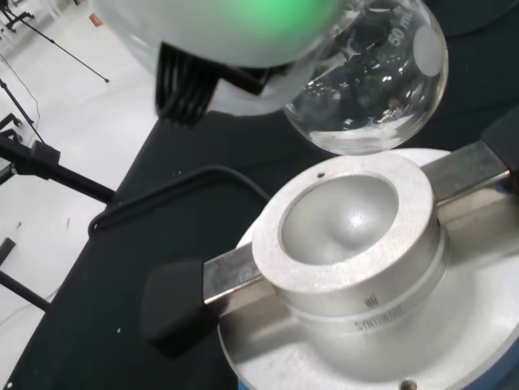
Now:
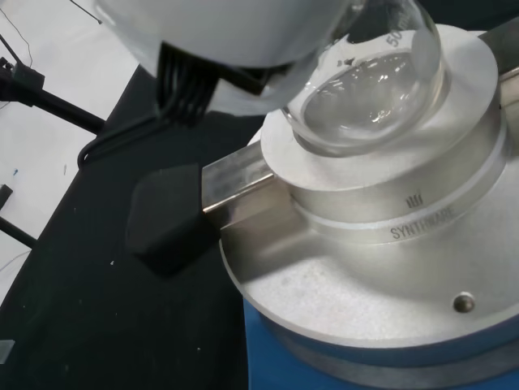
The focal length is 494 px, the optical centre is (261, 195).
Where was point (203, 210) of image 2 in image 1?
[205, 301]
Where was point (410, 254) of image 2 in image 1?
[370, 344]
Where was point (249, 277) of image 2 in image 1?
[242, 358]
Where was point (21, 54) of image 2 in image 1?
[29, 111]
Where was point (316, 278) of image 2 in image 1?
[296, 362]
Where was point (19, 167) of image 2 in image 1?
[22, 220]
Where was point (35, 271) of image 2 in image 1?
[47, 337]
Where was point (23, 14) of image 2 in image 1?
[32, 71]
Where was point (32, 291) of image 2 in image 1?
[45, 356]
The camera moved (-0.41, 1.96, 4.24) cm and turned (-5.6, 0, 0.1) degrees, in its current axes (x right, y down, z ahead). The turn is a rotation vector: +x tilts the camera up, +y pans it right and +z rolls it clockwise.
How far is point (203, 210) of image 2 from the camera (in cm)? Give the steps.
Same point in image 1: (205, 301)
Lens distortion: small
Without the rotation = (205, 301) rotated by (5.6, 0, -0.1) degrees = (206, 251)
Shift in y = 251 − 210 = 41 px
Pixels from centre = 251 − 195 = 56 px
Depth = (focal length × move down − pixels from centre × move ahead) / shift = (494 × 1.96 − 56 × 4.24) / 41 = (968.24 − 237.44) / 41 = 730.8 / 41 = 17.8 cm
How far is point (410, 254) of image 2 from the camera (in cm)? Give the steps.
Same point in image 1: (370, 344)
Lens distortion: small
Without the rotation = (370, 344) rotated by (5.6, 0, -0.1) degrees = (368, 292)
Shift in x = 368 − 410 = -42 px
Pixels from centre = 368 − 261 = 107 px
Depth = (focal length × move right − pixels from centre × move ahead) / shift = (494 × (-0.41) − 107 × 4.24) / (-42) = (-202.54 − 453.68) / (-42) = -656.22 / (-42) = 15.6 cm
